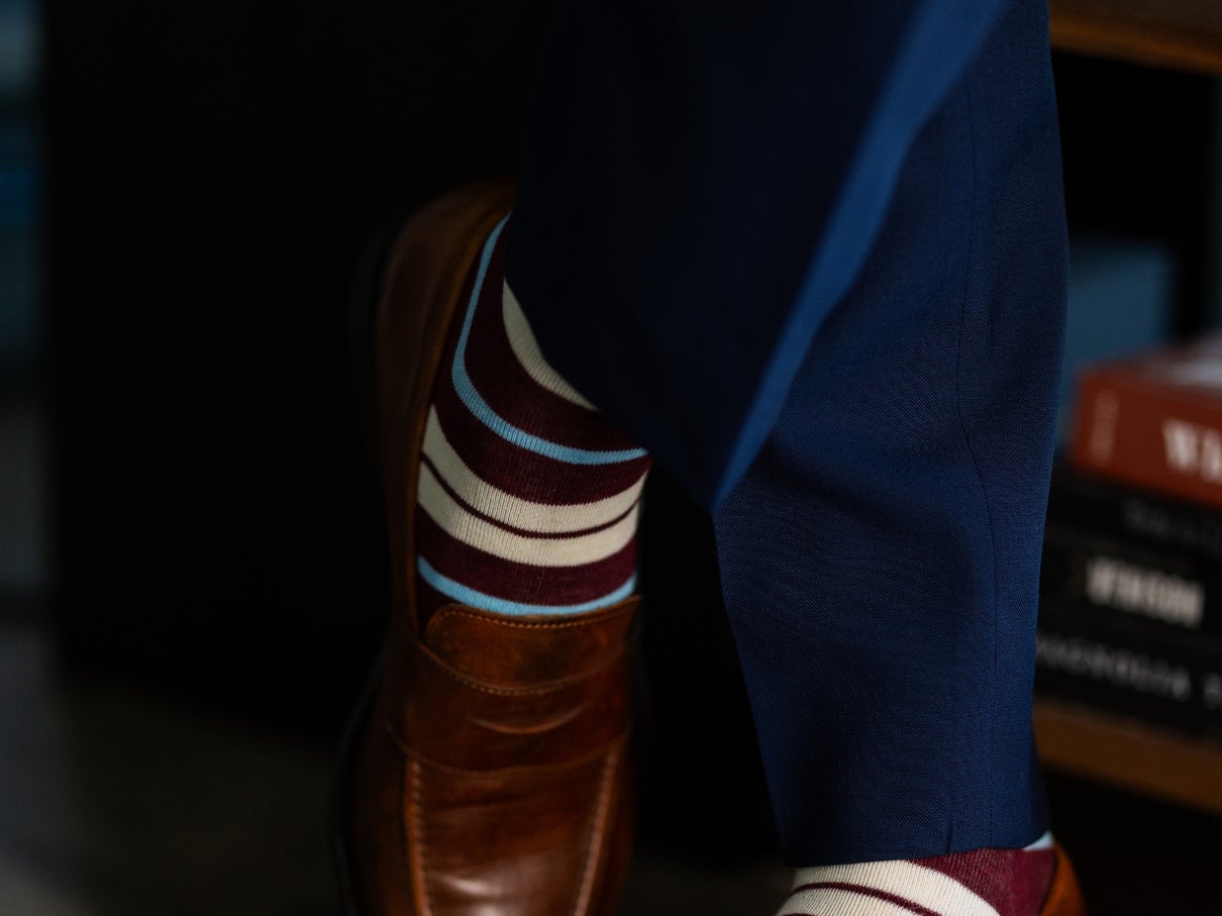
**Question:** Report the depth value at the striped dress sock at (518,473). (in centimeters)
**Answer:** Looks like 100.3 centimeters.

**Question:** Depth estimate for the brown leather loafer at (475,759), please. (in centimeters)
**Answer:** 105.0 centimeters from the camera.

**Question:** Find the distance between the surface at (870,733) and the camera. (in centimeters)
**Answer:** I'd estimate 100.0 centimeters.

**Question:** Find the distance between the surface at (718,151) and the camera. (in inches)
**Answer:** Around 34.9 inches.

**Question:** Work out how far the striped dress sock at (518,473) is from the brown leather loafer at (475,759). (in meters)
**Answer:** They're about 0.099 meters apart.

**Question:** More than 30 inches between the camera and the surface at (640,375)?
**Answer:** yes

